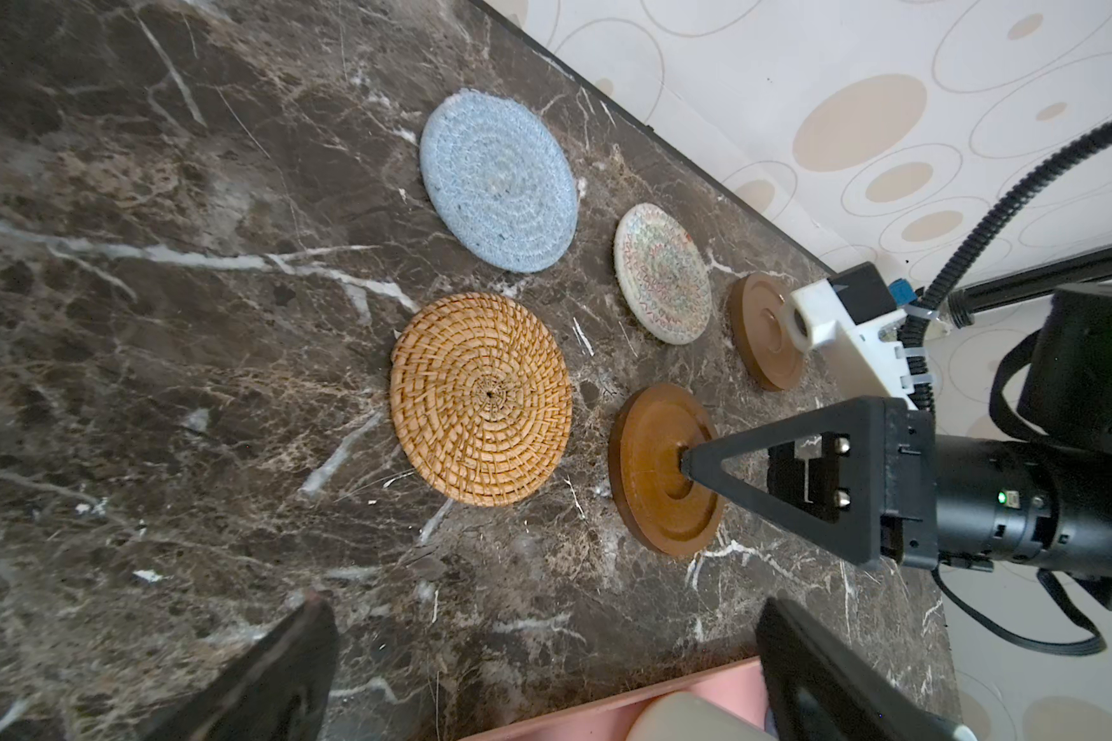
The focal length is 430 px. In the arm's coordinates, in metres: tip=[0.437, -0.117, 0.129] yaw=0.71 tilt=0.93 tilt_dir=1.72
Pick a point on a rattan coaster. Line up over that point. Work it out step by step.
Rattan coaster: at (480, 388)
Where the gripper would land: (387, 575)
Error right in the image: about 0.036 m
Error up in the image: about 0.082 m
Image right, in the arm's axes = (cos(yaw), sin(yaw)) = (cos(0.71), sin(0.71)) = (0.758, 0.652)
Image up, in the arm's axes = (-sin(yaw), cos(yaw)) = (-0.652, 0.758)
Move = error right * image right + error up * image up = 0.036 * (0.758, 0.652) + 0.082 * (-0.652, 0.758) = (-0.026, 0.086) m
Goal = tip + move = (0.437, -0.117) + (-0.026, 0.086) = (0.411, -0.031) m
Length of the move = sqrt((-0.026)^2 + 0.086^2) = 0.090 m
Lined up before the move (within 0.02 m)? 0.090 >= 0.02, so no
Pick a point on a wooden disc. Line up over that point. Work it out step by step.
Wooden disc: at (671, 510)
Where the gripper would land: (387, 575)
Error right in the image: about 0.175 m
Error up in the image: about 0.025 m
Image right, in the arm's axes = (cos(yaw), sin(yaw)) = (cos(0.71), sin(0.71)) = (0.758, 0.652)
Image up, in the arm's axes = (-sin(yaw), cos(yaw)) = (-0.652, 0.758)
Move = error right * image right + error up * image up = 0.175 * (0.758, 0.652) + 0.025 * (-0.652, 0.758) = (0.116, 0.133) m
Goal = tip + move = (0.437, -0.117) + (0.116, 0.133) = (0.553, 0.016) m
Length of the move = sqrt(0.116^2 + 0.133^2) = 0.176 m
Lined up before the move (within 0.02 m)? 0.176 >= 0.02, so no
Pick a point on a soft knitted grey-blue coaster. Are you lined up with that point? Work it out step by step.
Soft knitted grey-blue coaster: at (497, 173)
Where the gripper would land: (387, 575)
Error right in the image: about 0.039 m
Error up in the image: about 0.205 m
Image right, in the arm's axes = (cos(yaw), sin(yaw)) = (cos(0.71), sin(0.71)) = (0.758, 0.652)
Image up, in the arm's axes = (-sin(yaw), cos(yaw)) = (-0.652, 0.758)
Move = error right * image right + error up * image up = 0.039 * (0.758, 0.652) + 0.205 * (-0.652, 0.758) = (-0.104, 0.181) m
Goal = tip + move = (0.437, -0.117) + (-0.104, 0.181) = (0.333, 0.064) m
Length of the move = sqrt((-0.104)^2 + 0.181^2) = 0.209 m
Lined up (within 0.02 m)? 0.209 >= 0.02, so no
